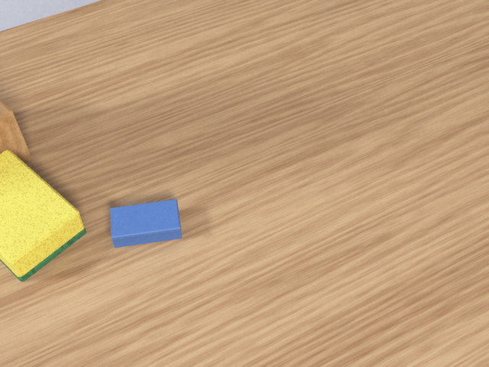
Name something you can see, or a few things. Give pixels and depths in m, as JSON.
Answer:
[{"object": "block", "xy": [145, 223], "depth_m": 0.472}]

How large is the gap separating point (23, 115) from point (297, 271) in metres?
0.286

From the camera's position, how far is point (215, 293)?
17.83 inches

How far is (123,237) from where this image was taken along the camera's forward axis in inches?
18.39

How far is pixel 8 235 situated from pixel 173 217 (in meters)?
0.118

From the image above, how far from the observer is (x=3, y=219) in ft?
1.506

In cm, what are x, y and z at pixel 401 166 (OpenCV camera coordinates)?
(13.1, -1.4, 52.4)

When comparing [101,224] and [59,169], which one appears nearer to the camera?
[101,224]

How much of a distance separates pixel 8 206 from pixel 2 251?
0.039 metres

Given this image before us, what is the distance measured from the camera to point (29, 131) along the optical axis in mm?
552

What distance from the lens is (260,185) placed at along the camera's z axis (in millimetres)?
513

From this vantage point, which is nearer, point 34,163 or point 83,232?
point 83,232

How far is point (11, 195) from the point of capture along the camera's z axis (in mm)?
472

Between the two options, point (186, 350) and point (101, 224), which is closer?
point (186, 350)

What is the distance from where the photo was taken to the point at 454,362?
0.420 metres

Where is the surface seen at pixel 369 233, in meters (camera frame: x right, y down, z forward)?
(0.096, 0.038, 0.483)

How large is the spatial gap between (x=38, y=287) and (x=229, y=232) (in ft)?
0.478

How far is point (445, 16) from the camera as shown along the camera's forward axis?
64.6 cm
